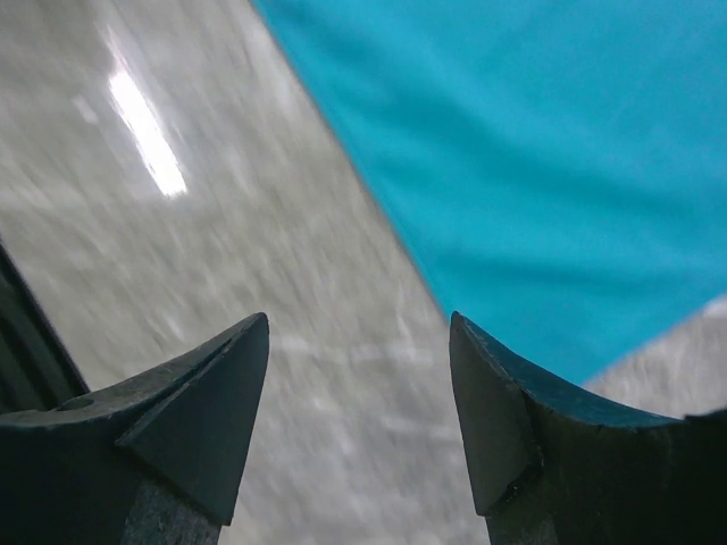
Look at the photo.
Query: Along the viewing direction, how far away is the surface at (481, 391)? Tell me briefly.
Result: Measured from the camera, the surface at (481, 391) is 102 millimetres away.
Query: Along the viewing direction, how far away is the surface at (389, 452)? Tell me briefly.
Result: Measured from the camera, the surface at (389, 452) is 270 millimetres away.
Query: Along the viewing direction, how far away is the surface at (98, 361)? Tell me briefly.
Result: Measured from the camera, the surface at (98, 361) is 249 millimetres away.
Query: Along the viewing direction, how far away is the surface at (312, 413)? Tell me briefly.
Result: Measured from the camera, the surface at (312, 413) is 263 millimetres away.
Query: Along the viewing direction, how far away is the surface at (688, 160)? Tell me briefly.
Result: Measured from the camera, the surface at (688, 160) is 270 millimetres away.
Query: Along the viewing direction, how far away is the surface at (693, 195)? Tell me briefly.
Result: Measured from the camera, the surface at (693, 195) is 272 millimetres away.
